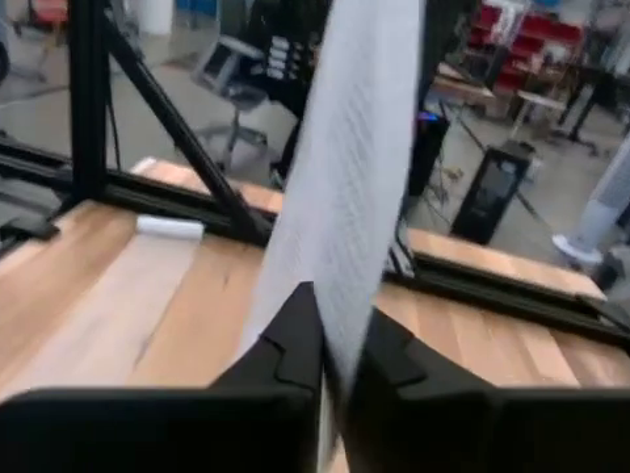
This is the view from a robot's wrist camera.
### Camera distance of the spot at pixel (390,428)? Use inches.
I'd estimate 2.6 inches.

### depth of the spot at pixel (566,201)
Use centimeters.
345.7 centimeters, roughly.

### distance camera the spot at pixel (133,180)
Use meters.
Roughly 0.579 meters from the viewpoint.

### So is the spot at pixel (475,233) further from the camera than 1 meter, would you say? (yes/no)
yes

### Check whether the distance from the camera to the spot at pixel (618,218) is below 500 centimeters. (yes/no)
yes

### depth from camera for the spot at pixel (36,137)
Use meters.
About 2.145 meters.

